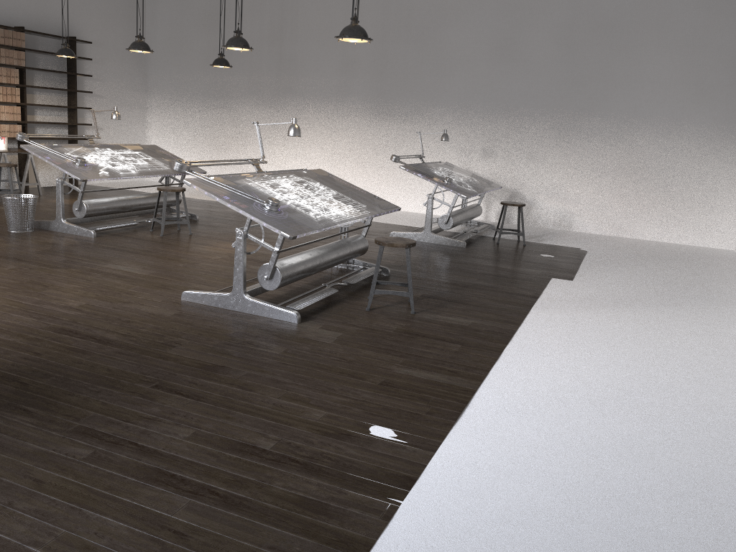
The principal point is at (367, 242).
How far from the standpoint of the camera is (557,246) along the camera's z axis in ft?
26.7

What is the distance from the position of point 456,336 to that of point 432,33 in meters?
7.04

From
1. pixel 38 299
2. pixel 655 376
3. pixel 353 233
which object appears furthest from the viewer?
pixel 353 233

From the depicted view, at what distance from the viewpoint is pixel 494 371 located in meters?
3.70

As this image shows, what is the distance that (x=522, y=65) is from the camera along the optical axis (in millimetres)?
9614

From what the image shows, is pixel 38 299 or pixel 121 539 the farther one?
pixel 38 299

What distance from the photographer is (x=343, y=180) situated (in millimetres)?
6096

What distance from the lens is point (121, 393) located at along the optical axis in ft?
10.1

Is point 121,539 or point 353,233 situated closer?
point 121,539

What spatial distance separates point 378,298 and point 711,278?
3.99m

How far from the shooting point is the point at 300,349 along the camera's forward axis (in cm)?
384

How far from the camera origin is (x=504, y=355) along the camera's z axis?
3989mm

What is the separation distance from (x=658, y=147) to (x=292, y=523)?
8.48 metres

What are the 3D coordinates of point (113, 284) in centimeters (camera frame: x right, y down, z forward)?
(-199, 33, 497)

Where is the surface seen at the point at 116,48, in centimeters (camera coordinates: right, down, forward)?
(-459, -354, 1161)

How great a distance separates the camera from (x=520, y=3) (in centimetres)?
951

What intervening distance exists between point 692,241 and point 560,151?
226 centimetres

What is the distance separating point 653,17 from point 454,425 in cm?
793

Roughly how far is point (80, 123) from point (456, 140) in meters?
6.33

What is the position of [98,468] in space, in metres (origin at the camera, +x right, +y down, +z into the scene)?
(-1.03, 0.86, 2.42)

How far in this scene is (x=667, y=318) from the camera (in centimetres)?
510

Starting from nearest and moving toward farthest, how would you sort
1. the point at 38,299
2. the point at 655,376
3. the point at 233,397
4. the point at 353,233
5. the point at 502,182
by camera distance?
the point at 233,397 → the point at 655,376 → the point at 38,299 → the point at 353,233 → the point at 502,182

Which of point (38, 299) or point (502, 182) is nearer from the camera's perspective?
point (38, 299)
